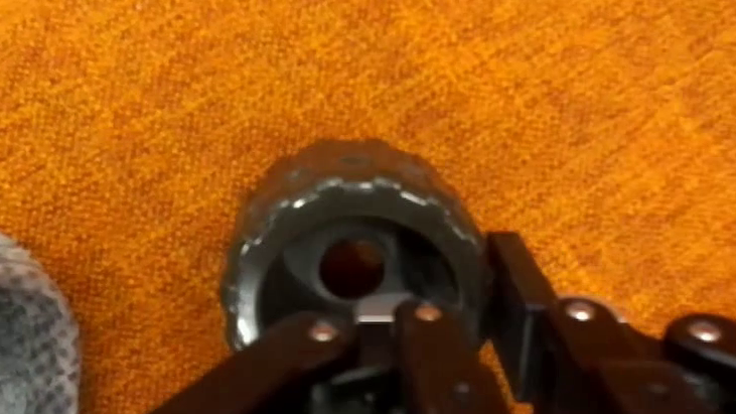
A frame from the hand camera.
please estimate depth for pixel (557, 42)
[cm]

19.0 cm.

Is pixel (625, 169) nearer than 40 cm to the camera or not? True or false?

True.

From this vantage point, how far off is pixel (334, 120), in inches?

7.3 in.

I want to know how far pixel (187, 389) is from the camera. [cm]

10.5 cm.

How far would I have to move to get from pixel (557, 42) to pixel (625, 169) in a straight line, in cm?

3.8 cm.

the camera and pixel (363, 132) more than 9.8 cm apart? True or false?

True.

